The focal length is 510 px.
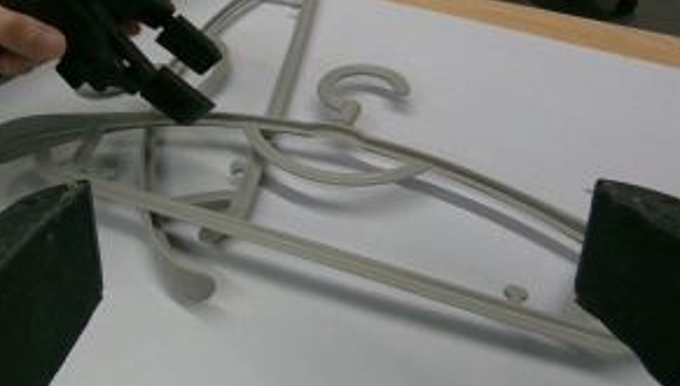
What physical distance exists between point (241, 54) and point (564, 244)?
289 millimetres

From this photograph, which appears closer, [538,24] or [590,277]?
[590,277]

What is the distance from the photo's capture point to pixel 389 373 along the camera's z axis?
0.230 metres

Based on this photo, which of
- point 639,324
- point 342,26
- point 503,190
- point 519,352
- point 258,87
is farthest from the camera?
point 342,26

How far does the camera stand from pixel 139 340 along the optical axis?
239 millimetres

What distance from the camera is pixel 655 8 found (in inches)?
65.99

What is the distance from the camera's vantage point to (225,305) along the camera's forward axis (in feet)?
0.830

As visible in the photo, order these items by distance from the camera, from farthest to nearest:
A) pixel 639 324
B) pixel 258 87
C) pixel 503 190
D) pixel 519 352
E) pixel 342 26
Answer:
1. pixel 342 26
2. pixel 258 87
3. pixel 503 190
4. pixel 519 352
5. pixel 639 324

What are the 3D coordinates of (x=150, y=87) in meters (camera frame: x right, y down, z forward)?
(-0.108, -0.060, 0.277)

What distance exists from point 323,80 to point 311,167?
0.078 metres

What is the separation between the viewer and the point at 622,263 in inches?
3.52

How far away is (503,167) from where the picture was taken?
324mm

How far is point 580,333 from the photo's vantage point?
230 mm

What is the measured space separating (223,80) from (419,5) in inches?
8.71

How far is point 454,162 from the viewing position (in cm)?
32.6

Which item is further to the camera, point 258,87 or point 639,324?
point 258,87

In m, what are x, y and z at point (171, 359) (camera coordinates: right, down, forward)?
(-0.079, 0.077, 0.233)

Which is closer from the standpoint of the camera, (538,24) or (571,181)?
(571,181)

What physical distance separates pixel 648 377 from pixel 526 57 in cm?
26.0

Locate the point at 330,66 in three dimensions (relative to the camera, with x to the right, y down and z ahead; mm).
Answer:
(-8, -103, 408)

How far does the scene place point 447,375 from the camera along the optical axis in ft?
0.753

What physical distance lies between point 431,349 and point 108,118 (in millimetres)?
248
